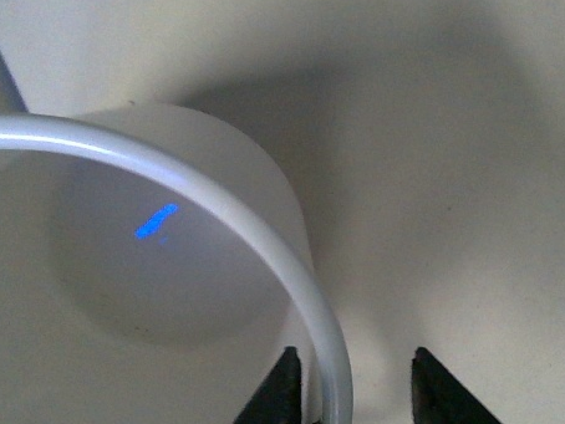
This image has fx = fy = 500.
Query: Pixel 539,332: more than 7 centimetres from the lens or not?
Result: yep
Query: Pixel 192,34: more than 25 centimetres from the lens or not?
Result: nope
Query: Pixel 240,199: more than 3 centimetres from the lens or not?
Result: yep
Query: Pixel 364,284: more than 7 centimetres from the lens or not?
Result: yep
